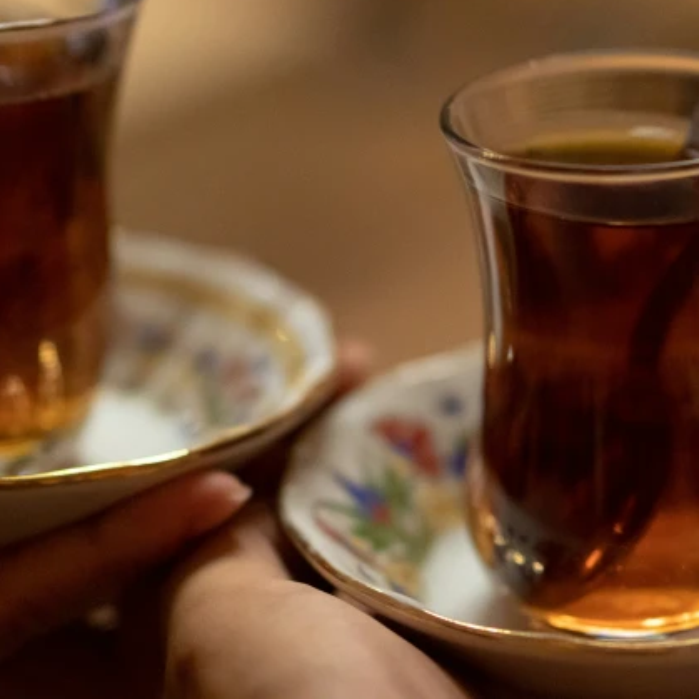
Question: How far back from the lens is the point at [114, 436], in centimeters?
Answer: about 41.0 centimeters

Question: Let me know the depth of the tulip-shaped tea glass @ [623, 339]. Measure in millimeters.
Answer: about 330 millimeters

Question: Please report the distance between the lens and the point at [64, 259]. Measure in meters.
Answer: about 0.385 meters

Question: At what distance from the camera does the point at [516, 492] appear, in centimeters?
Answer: about 34.2 centimeters

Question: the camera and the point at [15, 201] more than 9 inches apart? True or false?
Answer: true

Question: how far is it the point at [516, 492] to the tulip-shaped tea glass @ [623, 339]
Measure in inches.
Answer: about 1.3 inches

